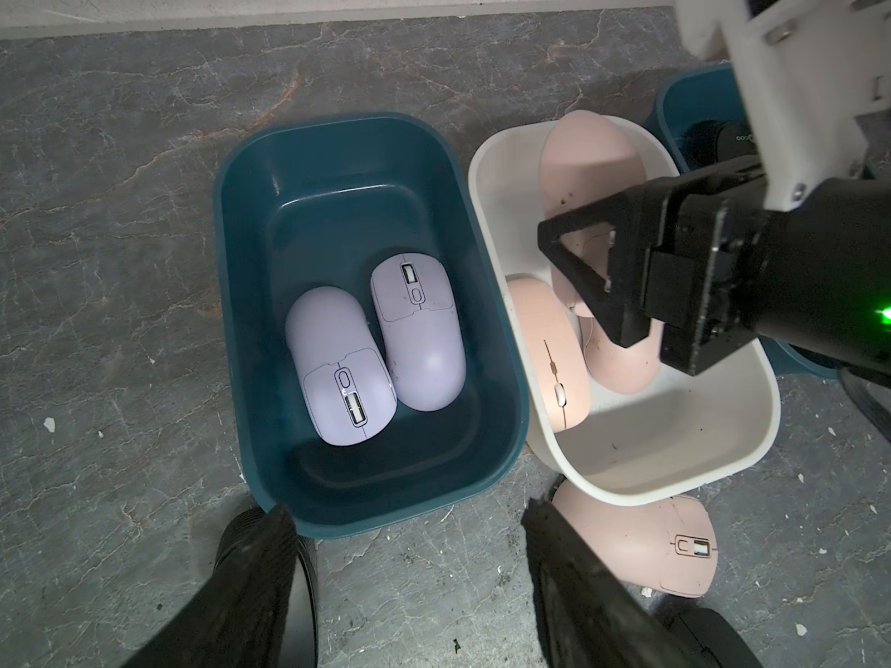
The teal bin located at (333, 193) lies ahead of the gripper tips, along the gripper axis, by 26.3 centimetres.
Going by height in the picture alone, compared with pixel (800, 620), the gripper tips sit higher.
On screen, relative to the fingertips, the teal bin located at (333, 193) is higher.
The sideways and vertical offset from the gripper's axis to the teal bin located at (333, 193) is 6.6 centimetres to the left and 3.4 centimetres up.
